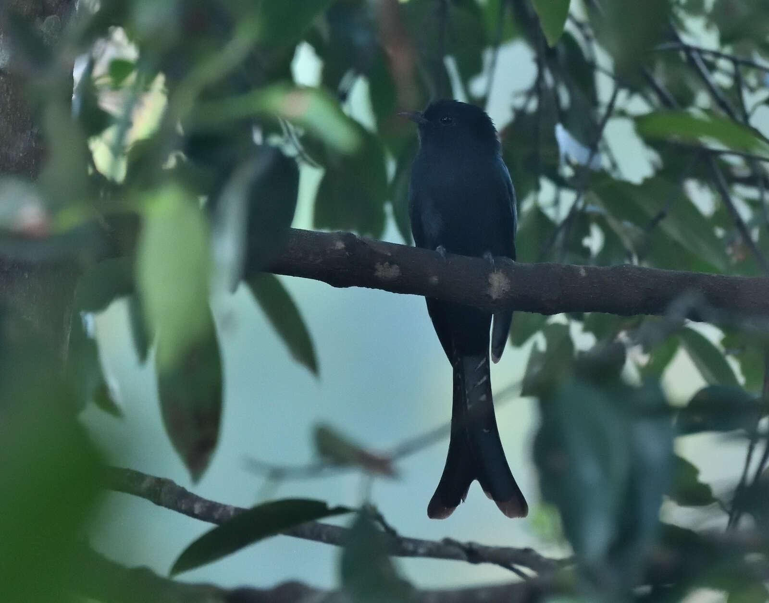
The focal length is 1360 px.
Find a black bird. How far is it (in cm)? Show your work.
Position in the image: (476, 229)
Opposite edges: (454, 103), (507, 515)
Size in pixels = √((507 − 454)² + (515 − 103)²) = 415 px
True size ≈ 24.0 cm
Depth = focal length × true size ÷ size in pixels = 1360 × 24.0 ÷ 415 = 78.7 cm
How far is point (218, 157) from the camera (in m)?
0.39
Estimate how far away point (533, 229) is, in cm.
69.3
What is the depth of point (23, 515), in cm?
27.5
